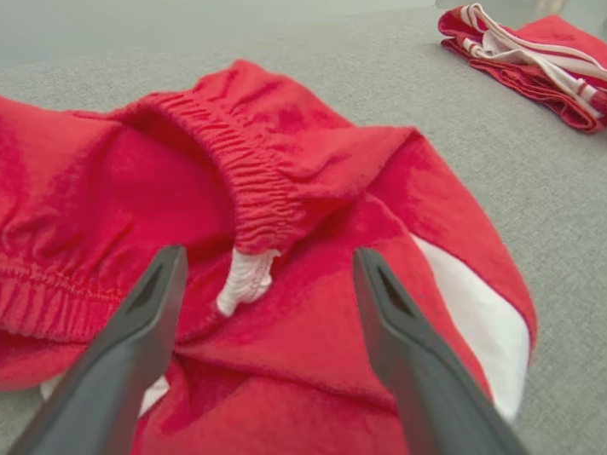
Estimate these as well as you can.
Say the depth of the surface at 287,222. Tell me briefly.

In this image, the depth of the surface at 287,222 is roughly 11.2cm.

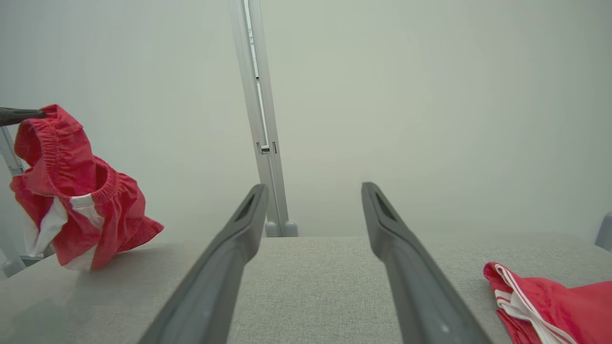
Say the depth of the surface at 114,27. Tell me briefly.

In this image, the depth of the surface at 114,27 is roughly 65.4cm.

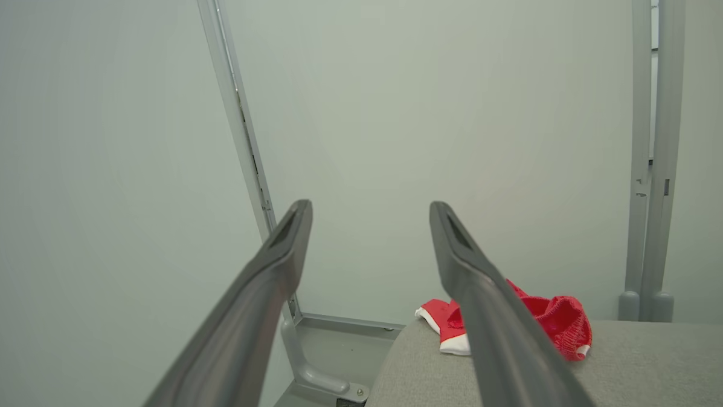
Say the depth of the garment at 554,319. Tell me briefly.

In this image, the depth of the garment at 554,319 is roughly 36.5cm.

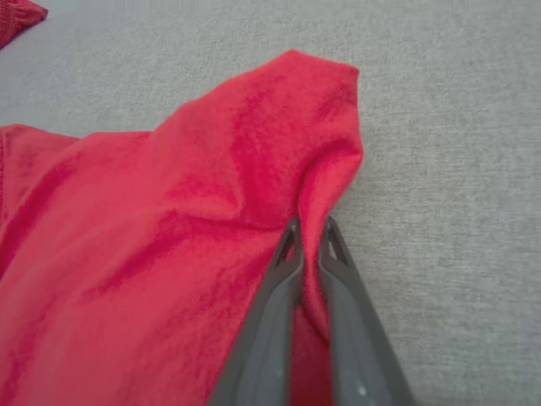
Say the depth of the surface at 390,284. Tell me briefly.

In this image, the depth of the surface at 390,284 is roughly 10.6cm.

